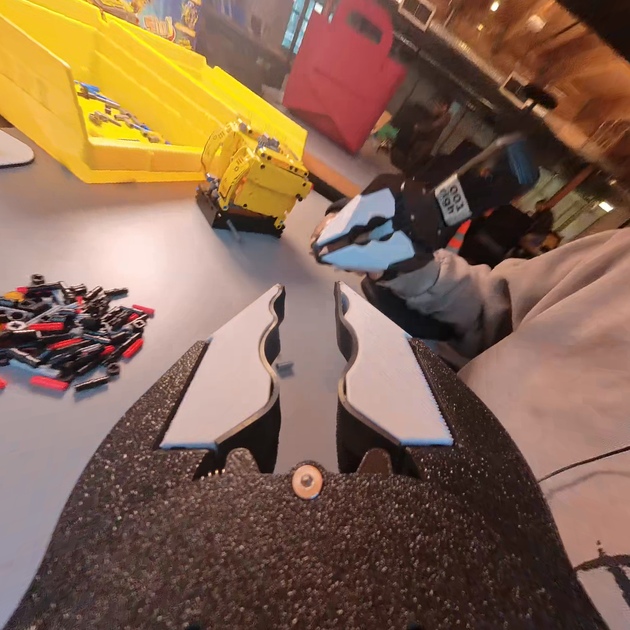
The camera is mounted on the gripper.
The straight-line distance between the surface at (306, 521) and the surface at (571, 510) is 224 millimetres.
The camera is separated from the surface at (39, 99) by 243 millimetres.
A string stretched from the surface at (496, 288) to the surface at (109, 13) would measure 731 millimetres.
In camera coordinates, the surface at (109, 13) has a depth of 413 millimetres.
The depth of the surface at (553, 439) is 197 millimetres.
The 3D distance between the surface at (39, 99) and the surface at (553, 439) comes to 523 millimetres.
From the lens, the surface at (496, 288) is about 388 millimetres away.
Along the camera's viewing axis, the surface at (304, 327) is 295 millimetres out.
